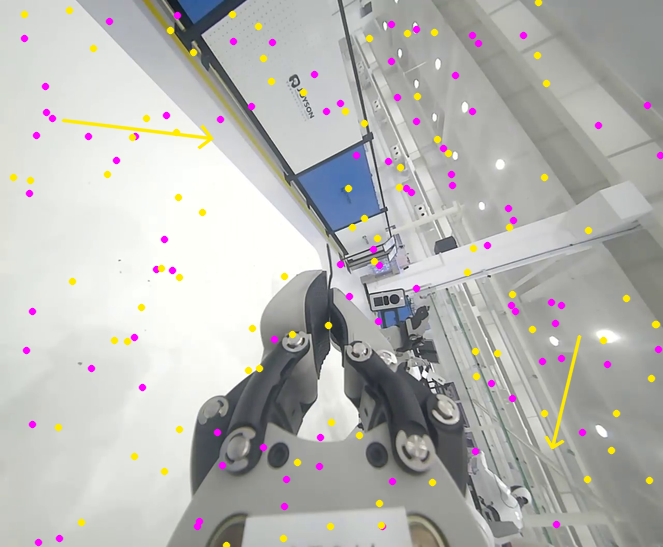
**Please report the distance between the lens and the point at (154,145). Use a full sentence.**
Along the camera's viewing axis, the point at (154,145) is 0.29 m out.

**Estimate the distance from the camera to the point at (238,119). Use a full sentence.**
Measured from the camera, the point at (238,119) is 1.94 m away.

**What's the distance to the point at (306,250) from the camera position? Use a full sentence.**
The point at (306,250) sits 0.74 m from the camera.

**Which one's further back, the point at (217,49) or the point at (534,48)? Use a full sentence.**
For the point at (217,49) versus the point at (534,48), the deeper object is the point at (534,48).

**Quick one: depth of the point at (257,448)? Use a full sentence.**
From the look of it, the point at (257,448) is 0.06 m from the camera.

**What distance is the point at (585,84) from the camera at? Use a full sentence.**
The z-distance from the camera to the point at (585,84) is 2.83 m.

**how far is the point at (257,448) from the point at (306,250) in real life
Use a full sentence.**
The actual distance between the point at (306,250) and the point at (257,448) is close to 0.70 m.

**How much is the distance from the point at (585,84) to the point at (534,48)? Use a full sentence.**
distance from the point at (585,84) to the point at (534,48) is roughly 0.91 m

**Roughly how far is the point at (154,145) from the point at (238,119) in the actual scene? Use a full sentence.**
A straight line from the point at (154,145) to the point at (238,119) would be 2.15 m long.

